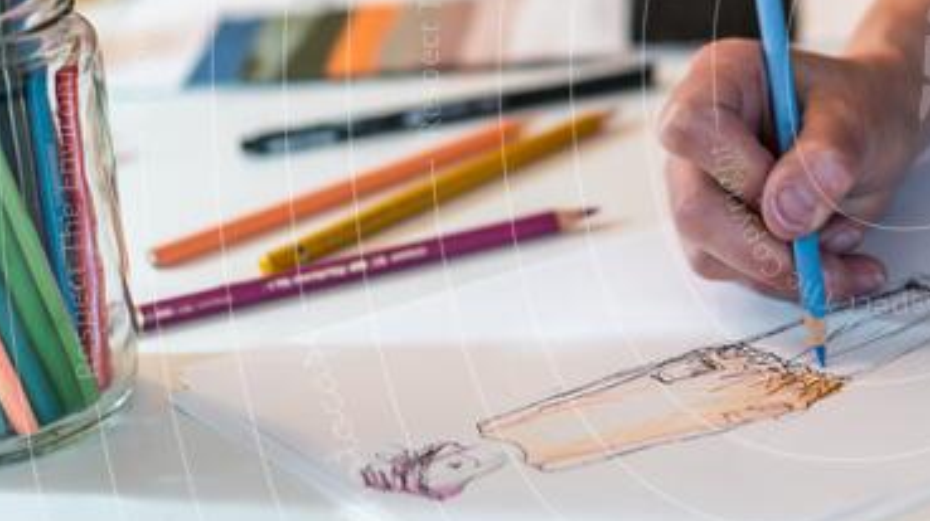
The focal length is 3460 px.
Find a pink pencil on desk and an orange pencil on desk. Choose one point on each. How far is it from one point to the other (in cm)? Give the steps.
Pink pencil on desk: at (361, 270), depth ≈ 117.3 cm
Orange pencil on desk: at (333, 195), depth ≈ 123.2 cm
Gap in the image plane ≈ 3.1 cm
Depth gap = 123.2 - 117.3 = 5.9 cm
Distance = √(gap in the image plane² + depth gap²) = √(3.1² + 5.9²) = 6.7 cm
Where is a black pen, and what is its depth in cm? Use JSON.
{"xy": [447, 109], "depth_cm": 130.5}
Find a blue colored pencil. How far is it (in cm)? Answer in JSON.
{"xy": [34, 86], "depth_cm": 104.9}
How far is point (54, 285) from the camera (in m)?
1.047
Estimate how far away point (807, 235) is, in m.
1.134
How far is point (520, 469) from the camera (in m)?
1.047
